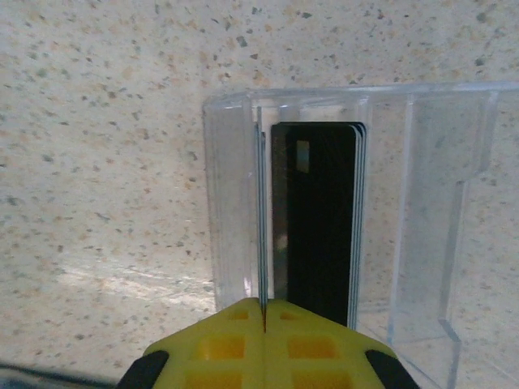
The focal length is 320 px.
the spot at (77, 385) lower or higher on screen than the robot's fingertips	lower
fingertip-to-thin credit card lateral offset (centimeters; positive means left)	-1.8
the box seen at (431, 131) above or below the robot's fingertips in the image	above
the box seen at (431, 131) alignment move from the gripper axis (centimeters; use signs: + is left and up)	(-7.6, +3.6)
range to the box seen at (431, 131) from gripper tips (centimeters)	11.1
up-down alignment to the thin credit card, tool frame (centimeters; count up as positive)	+3.6
